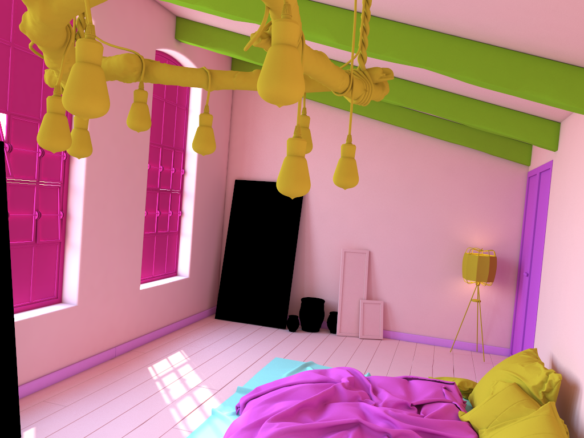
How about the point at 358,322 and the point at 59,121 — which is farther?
the point at 358,322

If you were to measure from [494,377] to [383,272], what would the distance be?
3442mm

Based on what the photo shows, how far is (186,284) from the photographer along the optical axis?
23.8 ft

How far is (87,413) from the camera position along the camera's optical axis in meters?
4.28

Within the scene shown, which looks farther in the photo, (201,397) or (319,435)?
(201,397)

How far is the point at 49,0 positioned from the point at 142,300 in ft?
17.4

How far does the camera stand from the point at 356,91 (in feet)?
6.65

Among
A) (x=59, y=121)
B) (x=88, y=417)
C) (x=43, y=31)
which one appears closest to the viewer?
(x=43, y=31)

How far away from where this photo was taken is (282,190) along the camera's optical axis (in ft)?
4.79

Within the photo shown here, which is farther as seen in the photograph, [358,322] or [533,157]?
[358,322]

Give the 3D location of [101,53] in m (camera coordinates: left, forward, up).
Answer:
(0.43, 1.14, 0.39)

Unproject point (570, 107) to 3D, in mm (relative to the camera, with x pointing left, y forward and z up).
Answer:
(-1933, 3516, 816)

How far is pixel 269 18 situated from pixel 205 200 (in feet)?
12.8

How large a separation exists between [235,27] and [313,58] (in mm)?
4638

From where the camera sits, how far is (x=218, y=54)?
758cm

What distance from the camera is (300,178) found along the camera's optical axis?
4.75 ft

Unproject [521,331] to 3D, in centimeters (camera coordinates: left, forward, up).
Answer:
(-284, 625, -132)

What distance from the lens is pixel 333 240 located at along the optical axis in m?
7.75

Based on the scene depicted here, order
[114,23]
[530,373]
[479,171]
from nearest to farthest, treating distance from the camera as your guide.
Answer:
1. [530,373]
2. [114,23]
3. [479,171]

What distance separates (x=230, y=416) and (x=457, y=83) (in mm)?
3801

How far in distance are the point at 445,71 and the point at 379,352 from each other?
4.17 m

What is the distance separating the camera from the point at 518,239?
22.9 feet

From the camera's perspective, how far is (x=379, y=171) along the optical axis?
7527 millimetres
